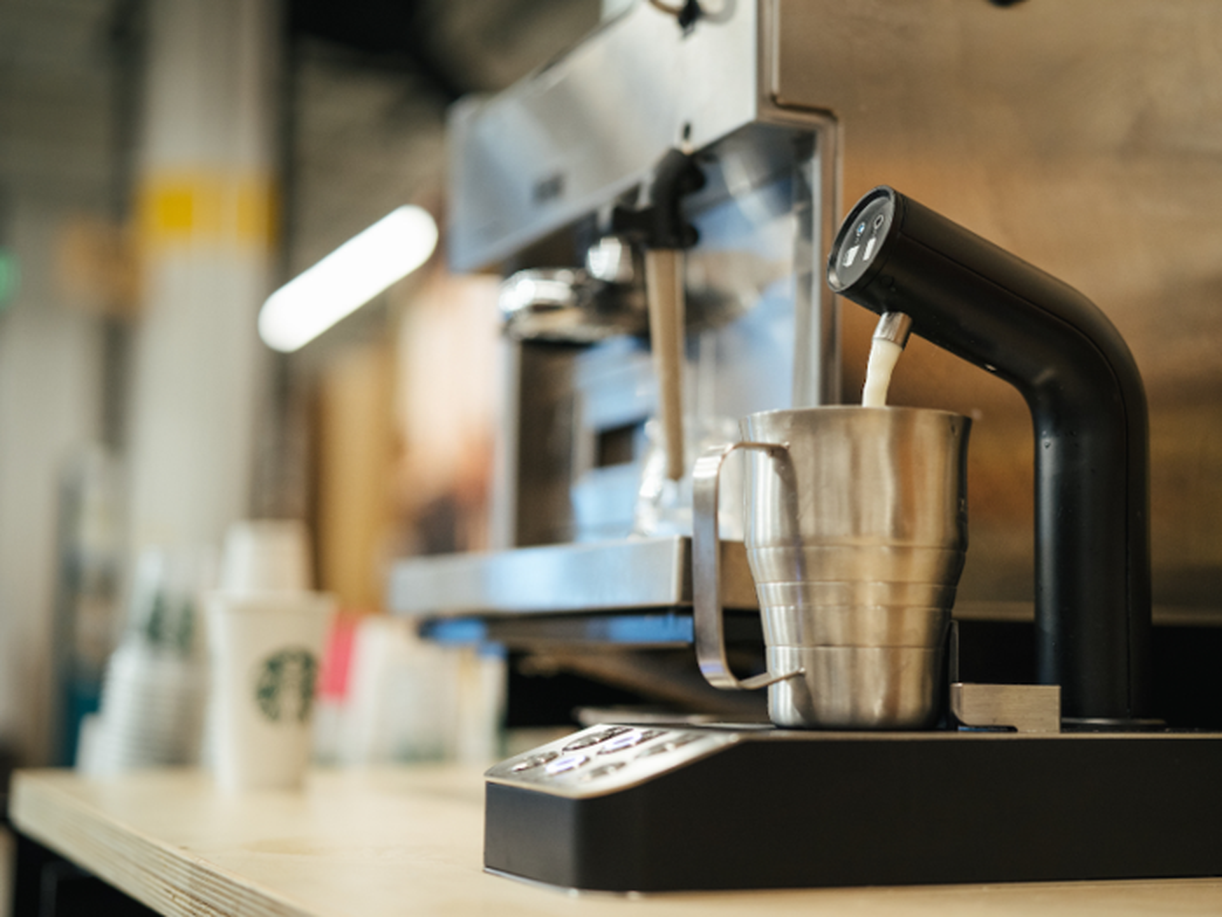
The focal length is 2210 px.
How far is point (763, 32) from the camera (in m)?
1.13
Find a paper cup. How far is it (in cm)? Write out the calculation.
Location: (264, 685)
Opposite edges: (255, 788), (273, 592)
Size in pixels = sqrt((273 - 255)**2 + (788 - 592)**2) = 197 px
Real size ~ 12.5 cm
Depth = focal length * real size / size in pixels = 2210 * 12.5 / 197 = 140.2 cm
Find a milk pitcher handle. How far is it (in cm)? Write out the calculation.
Location: (713, 566)
Opposite edges: (718, 687), (720, 446)
Size in pixels = sqrt((720 - 718)**2 + (687 - 446)**2) = 241 px
Real size ~ 10.3 cm
Depth = focal length * real size / size in pixels = 2210 * 10.3 / 241 = 94.5 cm
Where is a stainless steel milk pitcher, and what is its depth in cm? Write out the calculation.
Location: (840, 561)
Opposite edges: (830, 725), (854, 407)
Size in pixels = sqrt((854 - 830)**2 + (725 - 407)**2) = 319 px
Real size ~ 13.5 cm
Depth = focal length * real size / size in pixels = 2210 * 13.5 / 319 = 93.5 cm
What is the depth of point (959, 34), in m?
1.17
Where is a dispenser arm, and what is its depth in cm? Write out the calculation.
Location: (1064, 423)
Opposite edges: (885, 187), (1147, 717)
Size in pixels = sqrt((1147 - 885)**2 + (717 - 187)**2) = 591 px
Real size ~ 27.2 cm
Depth = focal length * real size / size in pixels = 2210 * 27.2 / 591 = 101.7 cm
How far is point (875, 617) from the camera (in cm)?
93.6
